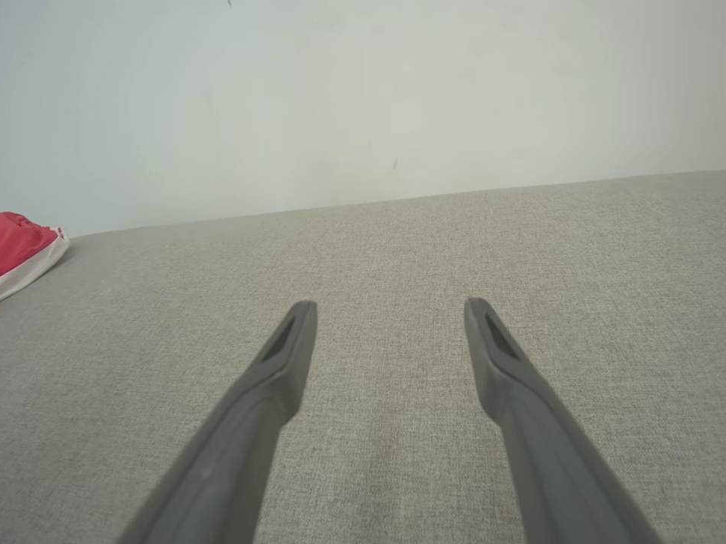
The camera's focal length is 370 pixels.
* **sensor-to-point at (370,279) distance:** 28.5 centimetres
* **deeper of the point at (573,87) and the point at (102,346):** the point at (573,87)
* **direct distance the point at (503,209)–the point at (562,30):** 28.4 centimetres
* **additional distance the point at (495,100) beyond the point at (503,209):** 16.2 centimetres
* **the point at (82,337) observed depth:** 30.8 centimetres
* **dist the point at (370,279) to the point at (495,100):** 37.5 centimetres
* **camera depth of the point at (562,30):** 45.1 centimetres
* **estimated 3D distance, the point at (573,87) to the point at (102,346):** 58.9 centimetres
